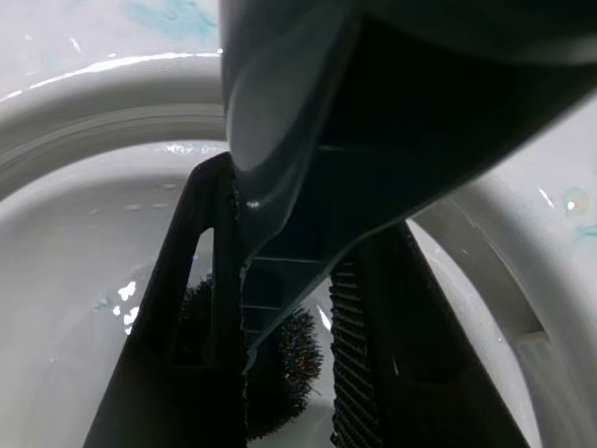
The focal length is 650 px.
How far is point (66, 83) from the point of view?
203mm

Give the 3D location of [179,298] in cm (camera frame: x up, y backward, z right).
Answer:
(-1.0, -9.2, -1.7)

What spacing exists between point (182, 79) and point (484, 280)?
0.15m

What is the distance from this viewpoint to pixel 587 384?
0.766ft

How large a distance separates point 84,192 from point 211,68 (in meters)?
0.09

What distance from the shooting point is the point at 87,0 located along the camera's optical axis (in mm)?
207

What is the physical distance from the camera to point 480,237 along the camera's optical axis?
0.25 metres

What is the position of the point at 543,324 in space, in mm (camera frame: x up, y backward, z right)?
(-36, -247, 88)

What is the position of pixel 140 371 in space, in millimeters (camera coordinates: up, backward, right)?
(-19, -80, -20)

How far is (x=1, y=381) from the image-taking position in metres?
0.29

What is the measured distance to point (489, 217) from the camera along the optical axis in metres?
0.23

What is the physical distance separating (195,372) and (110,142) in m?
0.18

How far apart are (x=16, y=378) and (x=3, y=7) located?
0.18m

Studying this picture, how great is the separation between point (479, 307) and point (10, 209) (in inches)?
7.80

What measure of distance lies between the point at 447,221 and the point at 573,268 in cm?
5.4

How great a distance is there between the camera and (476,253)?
0.26 m

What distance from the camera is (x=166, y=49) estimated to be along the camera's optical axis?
208 millimetres

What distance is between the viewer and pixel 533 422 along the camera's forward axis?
0.27 m
